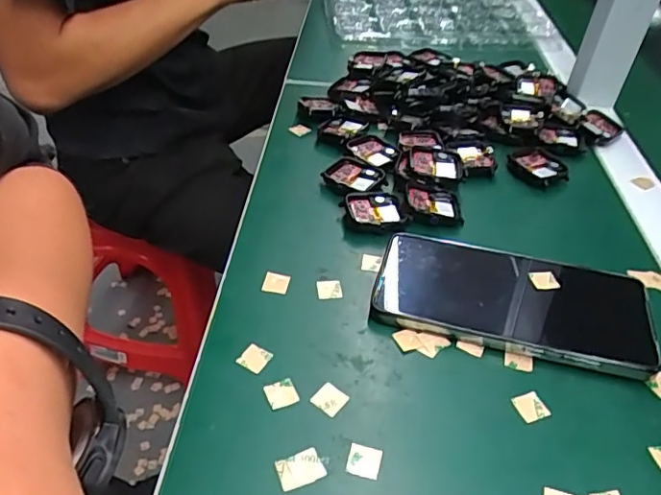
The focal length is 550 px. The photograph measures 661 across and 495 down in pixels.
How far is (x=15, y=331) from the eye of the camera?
0.170m

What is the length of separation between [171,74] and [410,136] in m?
0.398

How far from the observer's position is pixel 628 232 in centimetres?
44.0

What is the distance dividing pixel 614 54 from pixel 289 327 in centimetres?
42.8

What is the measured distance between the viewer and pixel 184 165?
74.2 cm

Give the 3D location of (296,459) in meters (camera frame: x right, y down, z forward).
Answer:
(-0.016, 0.102, 0.263)

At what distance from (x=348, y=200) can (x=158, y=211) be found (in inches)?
16.96

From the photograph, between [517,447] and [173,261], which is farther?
[173,261]

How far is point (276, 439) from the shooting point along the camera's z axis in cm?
27.0

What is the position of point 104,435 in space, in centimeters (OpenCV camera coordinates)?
(-7.8, 6.5, 18.9)

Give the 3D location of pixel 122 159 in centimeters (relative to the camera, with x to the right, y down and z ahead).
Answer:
(-28.2, -11.9, 74.1)

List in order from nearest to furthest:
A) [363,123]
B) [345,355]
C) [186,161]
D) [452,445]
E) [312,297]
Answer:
[452,445] < [345,355] < [312,297] < [363,123] < [186,161]

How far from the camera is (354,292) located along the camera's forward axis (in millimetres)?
353

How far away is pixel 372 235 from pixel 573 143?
23.1 cm

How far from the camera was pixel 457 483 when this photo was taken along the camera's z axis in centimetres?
25.7

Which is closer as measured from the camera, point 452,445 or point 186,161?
point 452,445

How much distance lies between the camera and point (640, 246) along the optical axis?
43.6cm

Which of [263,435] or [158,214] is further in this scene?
[158,214]

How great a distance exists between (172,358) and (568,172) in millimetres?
815

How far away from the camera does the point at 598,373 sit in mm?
305

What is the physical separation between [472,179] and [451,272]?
126 mm

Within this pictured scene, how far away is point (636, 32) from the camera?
51.6 centimetres

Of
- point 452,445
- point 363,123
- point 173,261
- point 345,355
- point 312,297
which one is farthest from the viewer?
point 173,261
